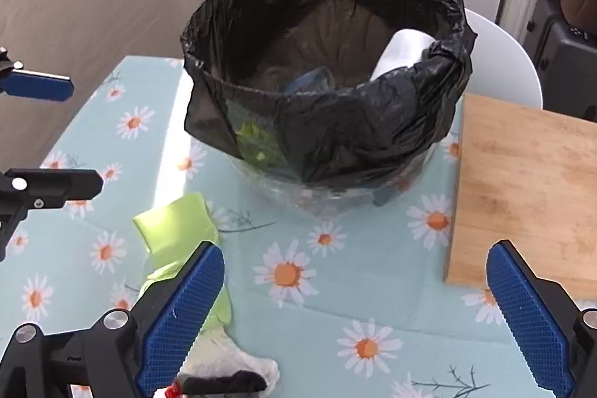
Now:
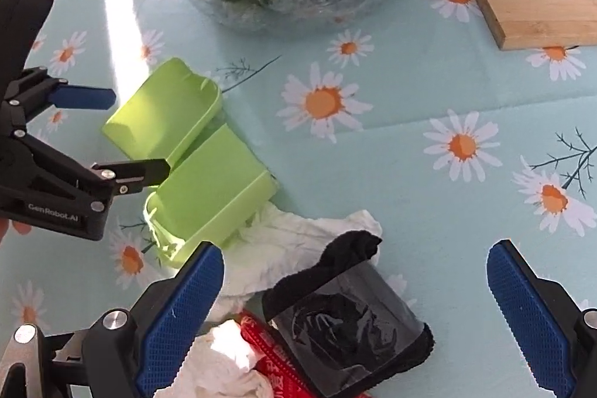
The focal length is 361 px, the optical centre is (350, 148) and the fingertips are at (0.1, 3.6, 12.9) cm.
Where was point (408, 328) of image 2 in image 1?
out of view
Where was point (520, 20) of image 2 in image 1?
[471, 264]
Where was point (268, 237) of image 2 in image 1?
[208, 347]
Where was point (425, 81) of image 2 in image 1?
[366, 289]
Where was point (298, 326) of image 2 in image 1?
out of view
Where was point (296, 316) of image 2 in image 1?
out of view
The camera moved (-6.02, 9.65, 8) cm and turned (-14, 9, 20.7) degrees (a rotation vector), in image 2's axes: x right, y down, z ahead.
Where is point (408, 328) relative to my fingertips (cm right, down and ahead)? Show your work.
Same point in image 1: out of view, so can't triangulate
Depth by eye ≈ 15.6 cm
Right of the camera ≈ 2.8 cm
Down from the camera ≈ 8.6 cm
Offset = (right, down, depth) − fingertips = (2.8, 8.6, 15.6) − (0.1, 3.6, 12.9) = (2.7, 5.0, 2.7) cm
Would closing now pinch that exact spot? no
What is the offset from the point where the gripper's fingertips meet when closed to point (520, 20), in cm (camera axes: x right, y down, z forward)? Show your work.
Same point in image 1: (471, 264)
Lens distortion: too large to triangulate
Depth by eye ≈ 26.1 cm
Right of the camera ≈ 14.0 cm
Down from the camera ≈ -10.5 cm
Offset = (right, down, depth) − fingertips = (14.0, -10.5, 26.1) − (0.1, 3.6, 12.9) = (13.9, -14.1, 13.2) cm
Would closing now pinch that exact spot? no
